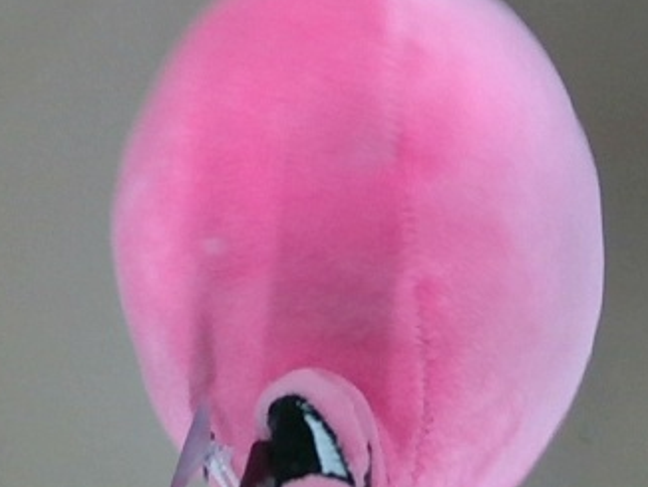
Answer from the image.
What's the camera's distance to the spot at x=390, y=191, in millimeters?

183 mm

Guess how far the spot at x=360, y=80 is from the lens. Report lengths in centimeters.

18.9 cm

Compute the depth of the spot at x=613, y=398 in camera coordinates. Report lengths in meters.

0.661 m

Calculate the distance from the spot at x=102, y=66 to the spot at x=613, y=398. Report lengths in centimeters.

49.4 cm

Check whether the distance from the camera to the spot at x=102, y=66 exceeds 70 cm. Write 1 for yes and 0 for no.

0

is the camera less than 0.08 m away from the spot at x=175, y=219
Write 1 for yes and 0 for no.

0

